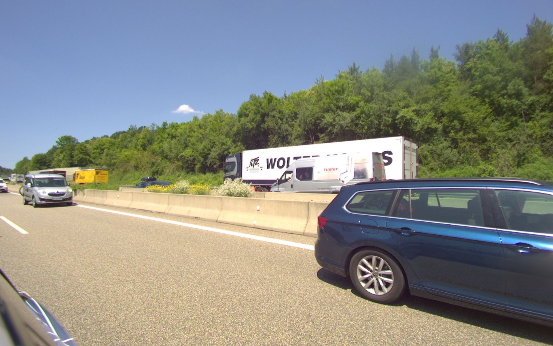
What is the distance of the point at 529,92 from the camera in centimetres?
2682

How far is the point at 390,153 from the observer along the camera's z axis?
13.6 metres

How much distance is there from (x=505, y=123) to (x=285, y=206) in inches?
1229

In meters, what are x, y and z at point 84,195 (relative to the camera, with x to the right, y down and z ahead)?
(-12.50, 1.50, 19.14)

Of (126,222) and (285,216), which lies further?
(126,222)

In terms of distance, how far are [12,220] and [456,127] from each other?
34.7m

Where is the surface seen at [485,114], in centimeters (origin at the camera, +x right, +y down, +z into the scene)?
(2050, -533, 2764)

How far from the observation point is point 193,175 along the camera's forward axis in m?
59.0

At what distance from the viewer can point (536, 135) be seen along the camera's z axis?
25.8 metres

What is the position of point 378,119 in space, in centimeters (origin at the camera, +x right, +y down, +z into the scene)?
(1395, -672, 3780)

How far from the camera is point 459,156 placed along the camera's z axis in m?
28.8

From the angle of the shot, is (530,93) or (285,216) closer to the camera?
(285,216)

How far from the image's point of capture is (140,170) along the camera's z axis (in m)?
76.7

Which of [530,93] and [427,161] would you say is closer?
[427,161]

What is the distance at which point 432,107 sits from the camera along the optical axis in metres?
31.5

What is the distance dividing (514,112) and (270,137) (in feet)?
100

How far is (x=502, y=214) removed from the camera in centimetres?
379

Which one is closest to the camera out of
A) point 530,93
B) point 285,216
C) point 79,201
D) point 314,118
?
point 285,216

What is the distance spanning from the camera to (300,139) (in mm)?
43731

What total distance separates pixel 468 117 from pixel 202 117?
59.3 metres

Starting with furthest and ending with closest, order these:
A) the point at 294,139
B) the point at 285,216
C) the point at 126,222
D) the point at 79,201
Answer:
1. the point at 294,139
2. the point at 79,201
3. the point at 126,222
4. the point at 285,216

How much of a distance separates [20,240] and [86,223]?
2.72 meters

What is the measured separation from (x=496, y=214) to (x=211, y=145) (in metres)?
54.4
